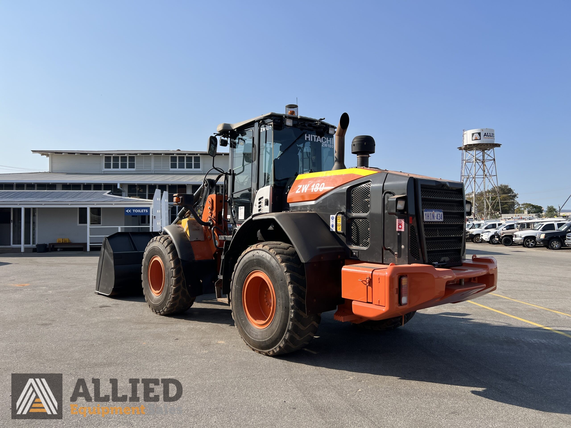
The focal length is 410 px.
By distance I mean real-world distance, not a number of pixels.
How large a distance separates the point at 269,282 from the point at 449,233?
2136 mm

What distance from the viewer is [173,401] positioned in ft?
11.7

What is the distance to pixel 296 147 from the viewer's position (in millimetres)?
5789

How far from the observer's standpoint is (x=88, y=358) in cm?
466

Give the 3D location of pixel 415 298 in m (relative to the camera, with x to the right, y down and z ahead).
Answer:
(1.25, 0.82, 3.96)

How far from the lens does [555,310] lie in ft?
25.9

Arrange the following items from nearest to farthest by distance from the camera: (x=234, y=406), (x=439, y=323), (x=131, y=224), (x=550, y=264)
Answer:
(x=234, y=406), (x=439, y=323), (x=550, y=264), (x=131, y=224)

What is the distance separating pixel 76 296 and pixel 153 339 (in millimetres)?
4008

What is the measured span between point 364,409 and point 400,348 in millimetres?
1986

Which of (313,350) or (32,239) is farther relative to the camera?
(32,239)

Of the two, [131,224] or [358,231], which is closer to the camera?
[358,231]

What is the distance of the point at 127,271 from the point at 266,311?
14.1 feet

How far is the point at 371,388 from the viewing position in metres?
3.94

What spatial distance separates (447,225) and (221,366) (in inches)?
117

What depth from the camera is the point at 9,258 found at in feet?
59.0

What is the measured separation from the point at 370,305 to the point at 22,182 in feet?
99.6

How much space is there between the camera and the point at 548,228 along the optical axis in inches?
1160

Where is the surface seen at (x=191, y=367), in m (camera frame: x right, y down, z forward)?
(-1.00, 1.64, 4.40)

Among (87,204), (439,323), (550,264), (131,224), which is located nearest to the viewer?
(439,323)

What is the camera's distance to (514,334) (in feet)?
20.0

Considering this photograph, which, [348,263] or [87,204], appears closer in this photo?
[348,263]

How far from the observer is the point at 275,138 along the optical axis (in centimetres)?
567

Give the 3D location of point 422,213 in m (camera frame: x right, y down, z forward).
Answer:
(1.42, -0.01, 4.29)
